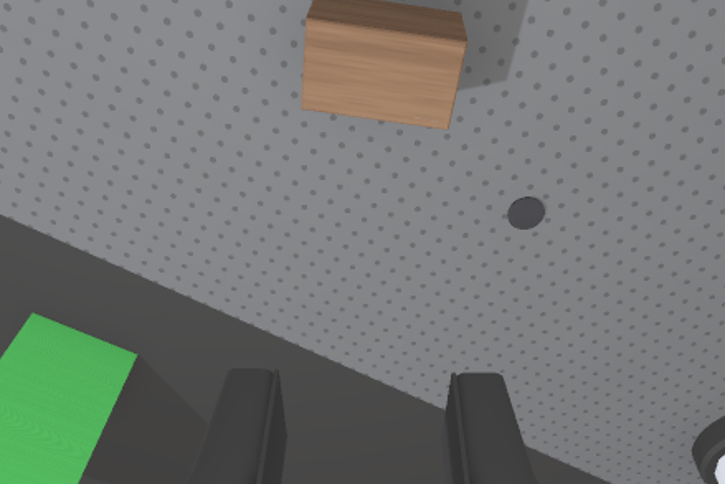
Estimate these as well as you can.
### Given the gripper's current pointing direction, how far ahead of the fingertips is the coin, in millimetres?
about 219 mm

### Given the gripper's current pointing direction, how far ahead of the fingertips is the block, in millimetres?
about 185 mm

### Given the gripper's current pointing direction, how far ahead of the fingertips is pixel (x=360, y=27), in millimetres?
about 186 mm

